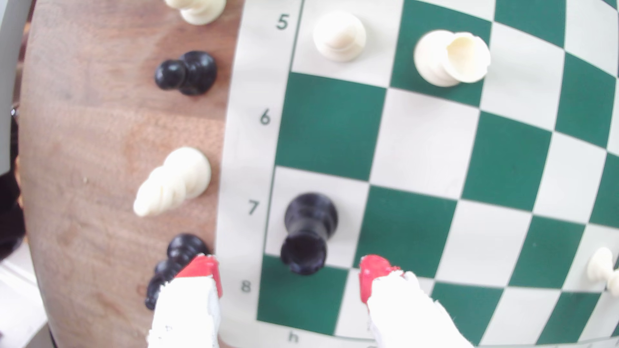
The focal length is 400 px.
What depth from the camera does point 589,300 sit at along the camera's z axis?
0.544 ft

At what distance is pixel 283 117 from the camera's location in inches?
5.90

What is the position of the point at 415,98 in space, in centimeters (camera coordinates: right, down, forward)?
(3.4, -3.2, 14.5)

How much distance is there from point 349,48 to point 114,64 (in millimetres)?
104

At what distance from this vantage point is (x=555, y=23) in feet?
0.426

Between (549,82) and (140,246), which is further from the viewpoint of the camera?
(140,246)

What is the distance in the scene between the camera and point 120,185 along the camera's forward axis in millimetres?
163

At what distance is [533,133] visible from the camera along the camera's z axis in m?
0.144

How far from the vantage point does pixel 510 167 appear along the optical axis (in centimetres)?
14.9

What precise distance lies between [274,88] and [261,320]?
0.106 meters

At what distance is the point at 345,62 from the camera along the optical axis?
0.143m

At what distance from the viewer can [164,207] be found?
4.92 inches

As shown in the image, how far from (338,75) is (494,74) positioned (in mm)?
63

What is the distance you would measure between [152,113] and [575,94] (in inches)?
7.28

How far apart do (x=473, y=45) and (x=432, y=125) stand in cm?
4.4

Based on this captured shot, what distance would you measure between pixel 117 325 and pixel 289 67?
0.564 feet

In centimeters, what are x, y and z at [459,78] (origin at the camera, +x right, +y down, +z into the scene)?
(4.1, -3.1, 11.1)

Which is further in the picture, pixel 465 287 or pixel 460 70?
pixel 465 287

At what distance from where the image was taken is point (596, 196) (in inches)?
5.88

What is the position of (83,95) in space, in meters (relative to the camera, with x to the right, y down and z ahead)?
(-0.116, -0.042, 0.152)

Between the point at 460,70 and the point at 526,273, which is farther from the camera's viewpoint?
the point at 526,273
